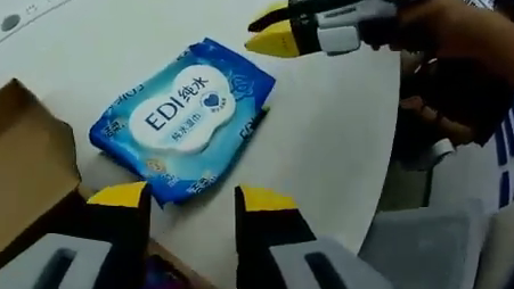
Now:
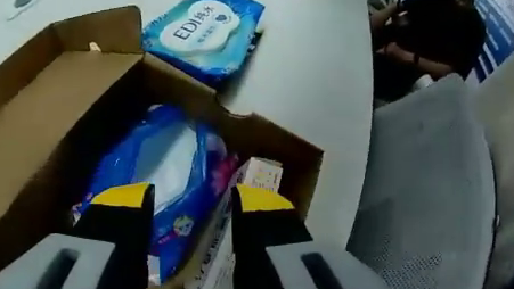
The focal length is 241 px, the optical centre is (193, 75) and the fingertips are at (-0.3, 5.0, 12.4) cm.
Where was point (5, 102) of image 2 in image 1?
out of view
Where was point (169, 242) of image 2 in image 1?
out of view
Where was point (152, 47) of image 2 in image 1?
[117, 132]
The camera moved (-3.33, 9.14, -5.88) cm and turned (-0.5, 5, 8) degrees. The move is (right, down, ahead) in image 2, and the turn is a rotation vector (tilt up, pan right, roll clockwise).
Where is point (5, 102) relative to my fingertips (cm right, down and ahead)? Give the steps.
Same point in image 1: out of view, so can't triangulate
Depth by eye ≈ 20.5 cm
Right of the camera ≈ -21.0 cm
Down from the camera ≈ 3.1 cm
Offset = (right, down, depth) - fingertips = (-21.0, 3.1, 20.5) - (-0.3, 5.0, 12.4) = (-20.7, -1.9, 8.1) cm
Would closing now pinch that exact spot? no
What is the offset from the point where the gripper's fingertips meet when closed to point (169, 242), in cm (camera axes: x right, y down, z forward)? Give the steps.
Same point in image 1: out of view, so can't triangulate
Depth by eye ≈ 13.7 cm
Right of the camera ≈ -1.7 cm
Down from the camera ≈ 11.7 cm
Offset = (right, down, depth) - fingertips = (-1.7, 11.7, 13.7) - (-0.3, 5.0, 12.4) = (-1.4, 6.7, 1.3) cm
Would closing now pinch that exact spot? no
